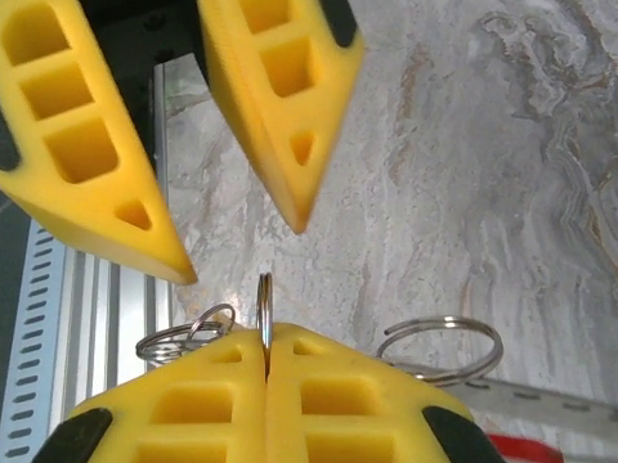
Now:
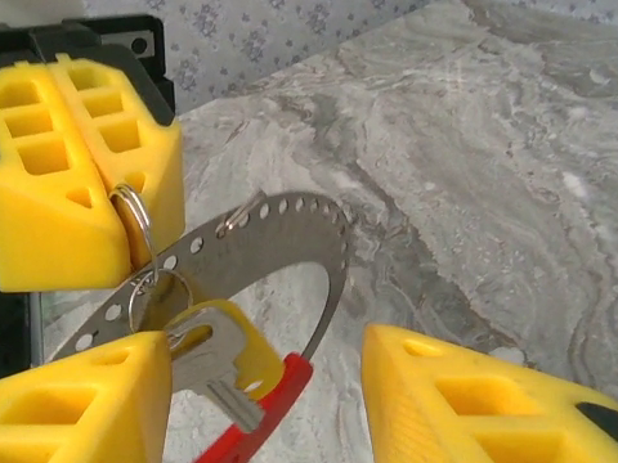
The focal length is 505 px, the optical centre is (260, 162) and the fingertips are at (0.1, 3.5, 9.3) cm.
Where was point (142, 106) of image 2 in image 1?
[317, 10]
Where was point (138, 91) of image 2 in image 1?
out of view
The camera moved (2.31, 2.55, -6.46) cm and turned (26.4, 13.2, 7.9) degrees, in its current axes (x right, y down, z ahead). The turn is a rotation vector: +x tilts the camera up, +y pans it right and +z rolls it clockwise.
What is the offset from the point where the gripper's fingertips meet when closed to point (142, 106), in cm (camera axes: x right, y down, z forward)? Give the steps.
Match in image 1: (317, 10)
Lens distortion: small
Without the rotation = (317, 10) rotated by (-26.4, -13.2, -7.9) degrees = (194, 250)
Disparity in y = 250 - 106 = 144 px
Pixels from centre = 250 - 162 = 88 px
Depth = (focal length * move down - pixels from centre * move ahead) / disparity = (505 * 2.55 - 88 * (-6.46)) / 144 = (1287.75 - (-568.48)) / 144 = 1856.23 / 144 = 12.9 cm
Right of the camera = (x - centre x) * depth / focal length = (142 - 260) * 12.9 / 505 = -3.0 cm
Down from the camera = (y - centre y) * depth / focal length = (106 - 162) * 12.9 / 505 = -1.4 cm
From the fingertips = (right, down, depth) - fingertips = (-3.0, -1.4, 12.9) - (0.1, 3.5, 9.3) = (-3.1, -4.9, 3.6) cm
Between the fingers? no
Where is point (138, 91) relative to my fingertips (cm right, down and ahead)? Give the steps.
Match in image 1: out of view, so can't triangulate
Estimated depth ~ 13.7 cm
Right of the camera = (x - centre x) * depth / focal length = (138 - 260) * 13.7 / 505 = -3.3 cm
Down from the camera = (y - centre y) * depth / focal length = (91 - 162) * 13.7 / 505 = -1.9 cm
From the fingertips = (right, down, depth) - fingertips = (-3.3, -1.9, 13.7) - (0.1, 3.5, 9.3) = (-3.4, -5.4, 4.4) cm
Between the fingers? no
